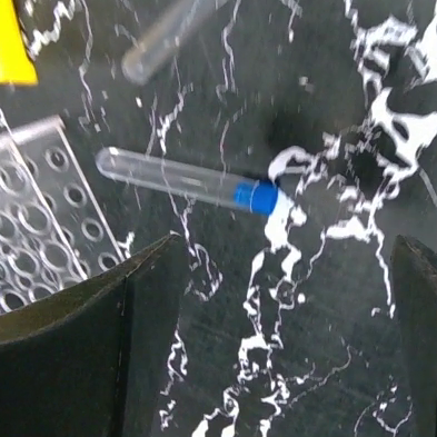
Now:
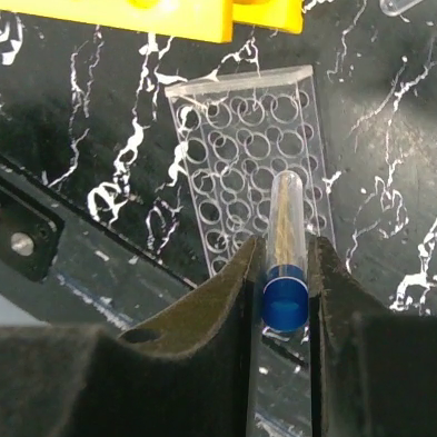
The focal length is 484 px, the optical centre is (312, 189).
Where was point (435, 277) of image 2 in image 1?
[273, 337]
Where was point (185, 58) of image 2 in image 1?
out of view
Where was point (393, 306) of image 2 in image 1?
[240, 375]
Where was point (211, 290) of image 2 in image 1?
on the gripper
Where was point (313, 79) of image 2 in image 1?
[63, 133]
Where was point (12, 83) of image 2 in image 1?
out of view
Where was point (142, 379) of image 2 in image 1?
on the gripper
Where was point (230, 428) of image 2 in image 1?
on the gripper
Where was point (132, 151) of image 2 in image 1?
out of view
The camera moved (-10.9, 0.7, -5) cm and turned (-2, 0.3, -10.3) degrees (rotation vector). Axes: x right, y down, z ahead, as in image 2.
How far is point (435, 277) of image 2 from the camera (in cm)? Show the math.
In image 1: (273, 337)
Lens distortion: small
With the camera's turn undone = (273, 337) rotated by (2, -0.3, 10.3) degrees = (247, 309)
Parallax in x = 247 - 435 = -188 px
Pixels from centre = 247 - 312 = -65 px
Depth = (focal length * move right - pixels from centre * move ahead) / parallax = (484 * (-10.9) - (-65) * (-5)) / (-188) = (-5275.6 - 325) / (-188) = -5600.6 / (-188) = 29.8 cm
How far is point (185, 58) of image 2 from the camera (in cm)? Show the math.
In image 1: out of view, so can't triangulate
Depth by eye ~ 29.0 cm
